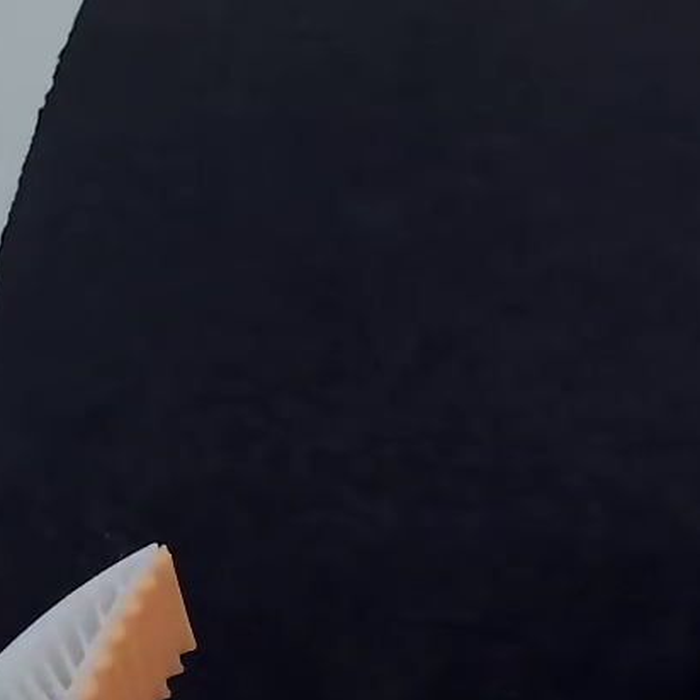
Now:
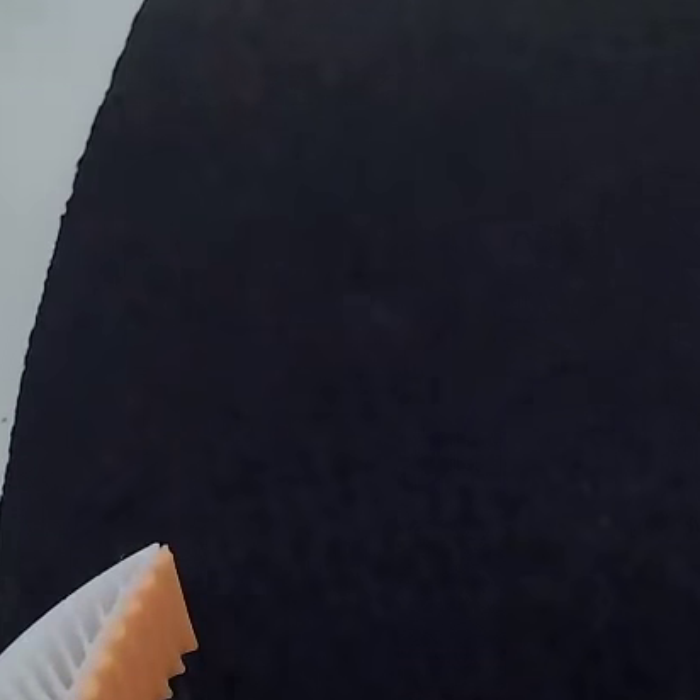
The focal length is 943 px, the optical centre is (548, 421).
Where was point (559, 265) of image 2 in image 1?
[558, 170]
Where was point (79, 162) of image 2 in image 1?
[60, 53]
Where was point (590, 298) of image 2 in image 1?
[589, 205]
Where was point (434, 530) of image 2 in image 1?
[418, 447]
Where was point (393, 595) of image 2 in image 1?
[374, 515]
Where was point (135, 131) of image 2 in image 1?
[120, 21]
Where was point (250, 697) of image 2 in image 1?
[221, 623]
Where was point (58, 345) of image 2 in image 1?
[30, 243]
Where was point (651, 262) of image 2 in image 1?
[654, 172]
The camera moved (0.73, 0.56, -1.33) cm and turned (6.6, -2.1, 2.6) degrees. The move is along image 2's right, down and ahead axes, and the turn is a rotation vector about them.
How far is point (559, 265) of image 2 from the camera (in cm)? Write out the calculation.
In image 1: (558, 170)
Lens distortion: too large to triangulate
Depth by eye ≈ 30.4 cm
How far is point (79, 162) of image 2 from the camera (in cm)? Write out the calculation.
In image 1: (60, 53)
Lens distortion: too large to triangulate
Depth by eye ≈ 33.5 cm
